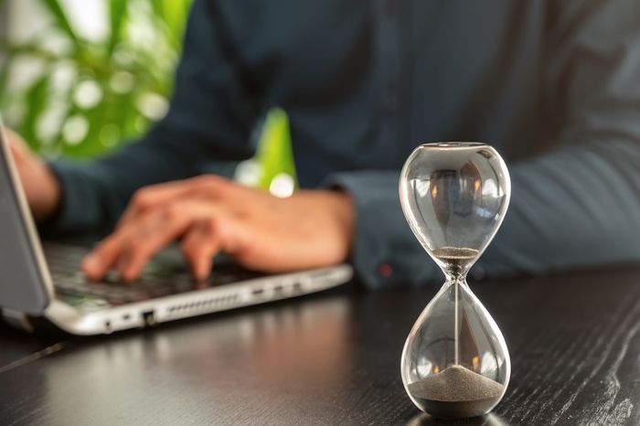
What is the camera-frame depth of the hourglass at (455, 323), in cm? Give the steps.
Opposite edges: (455, 142), (455, 417)
Real size across the view ≈ 14.2 cm
Size in the image = 417 − 142 = 275 px
Focal length ≈ 1370 px
Distance = focal length × real size / size in the image = 1370 × 14.2 / 275 = 70.7 cm
